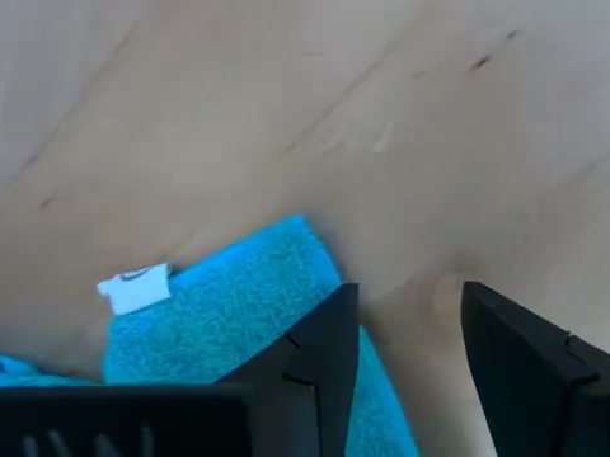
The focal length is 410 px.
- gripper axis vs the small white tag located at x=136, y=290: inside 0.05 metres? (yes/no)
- No
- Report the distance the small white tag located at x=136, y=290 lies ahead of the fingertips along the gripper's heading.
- Only counting the approach direction, the small white tag located at x=136, y=290 is forward of the fingertip plane by 0.5 inches.
